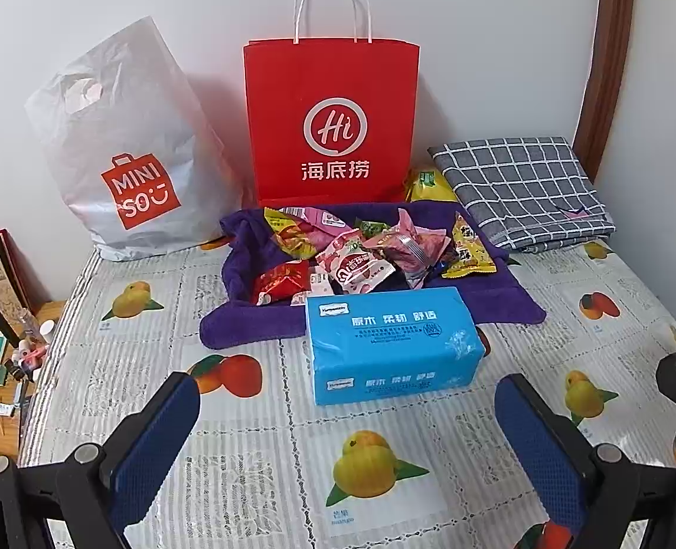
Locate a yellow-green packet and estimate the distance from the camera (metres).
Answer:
(426,186), 0.557 metres

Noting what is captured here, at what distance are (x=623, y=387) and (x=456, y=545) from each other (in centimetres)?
27.0

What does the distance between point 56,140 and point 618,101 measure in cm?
97.9

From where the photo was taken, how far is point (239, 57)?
0.457 meters

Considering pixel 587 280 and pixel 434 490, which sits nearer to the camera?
pixel 434 490

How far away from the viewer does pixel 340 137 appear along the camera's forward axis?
0.461 metres

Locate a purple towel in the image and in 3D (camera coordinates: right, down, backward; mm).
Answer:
[501, 304], at (186, 35, -385)

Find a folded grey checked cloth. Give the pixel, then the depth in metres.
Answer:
(523,189), 0.566 metres

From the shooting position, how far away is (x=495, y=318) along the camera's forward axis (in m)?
0.392

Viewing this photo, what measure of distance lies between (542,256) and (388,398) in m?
0.355

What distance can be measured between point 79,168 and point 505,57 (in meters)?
0.697

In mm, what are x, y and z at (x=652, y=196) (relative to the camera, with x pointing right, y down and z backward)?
(625, -157, -508)

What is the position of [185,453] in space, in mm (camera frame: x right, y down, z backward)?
(-133, 155, -269)

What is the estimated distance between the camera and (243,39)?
0.440 metres

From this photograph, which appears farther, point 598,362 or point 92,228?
point 92,228

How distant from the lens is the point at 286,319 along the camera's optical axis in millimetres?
363

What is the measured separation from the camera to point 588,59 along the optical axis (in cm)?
52.5

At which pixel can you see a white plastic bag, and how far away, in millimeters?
[129, 147], 364 millimeters

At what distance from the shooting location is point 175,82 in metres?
0.360

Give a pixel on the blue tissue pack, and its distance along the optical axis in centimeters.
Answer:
(388,345), 29.8 centimeters

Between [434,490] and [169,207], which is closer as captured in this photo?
[434,490]

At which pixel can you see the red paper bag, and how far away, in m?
(332,117), 0.440 m

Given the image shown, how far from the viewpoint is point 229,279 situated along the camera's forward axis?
1.286 ft
